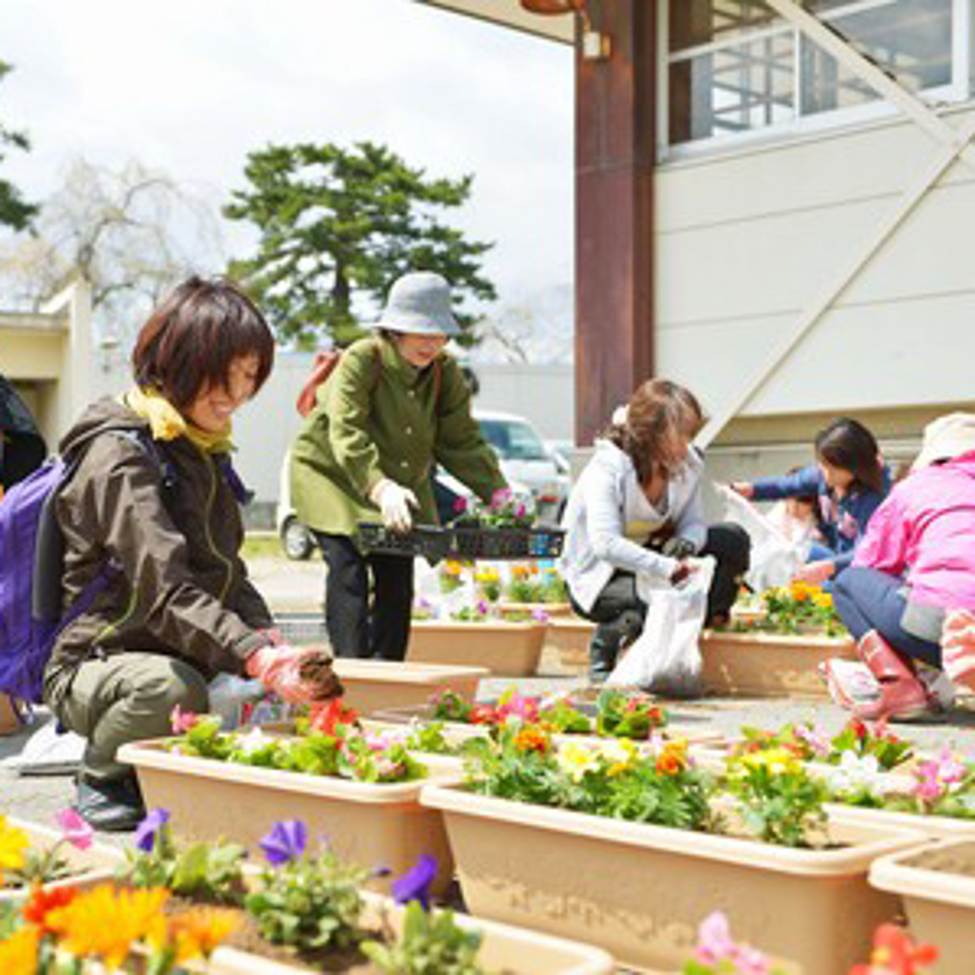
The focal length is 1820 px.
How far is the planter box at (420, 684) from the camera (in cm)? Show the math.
Endpoints: (334, 669), (487, 676)
Real size ~ 34.4 cm
Size in the image = sqrt((487 - 334)**2 + (676 - 669)**2) = 153 px
Distance = focal length * real size / size in the image = 1820 * 34.4 / 153 = 409.2 cm
